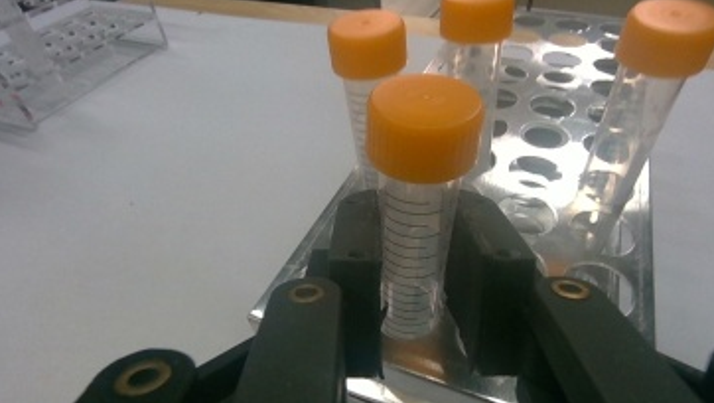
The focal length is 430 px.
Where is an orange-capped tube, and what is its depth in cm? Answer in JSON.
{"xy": [425, 107], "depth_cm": 6.7}
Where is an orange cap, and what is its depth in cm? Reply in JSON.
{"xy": [671, 30], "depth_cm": 9.7}
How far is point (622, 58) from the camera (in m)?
0.108
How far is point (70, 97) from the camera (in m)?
0.347
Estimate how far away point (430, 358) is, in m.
0.096
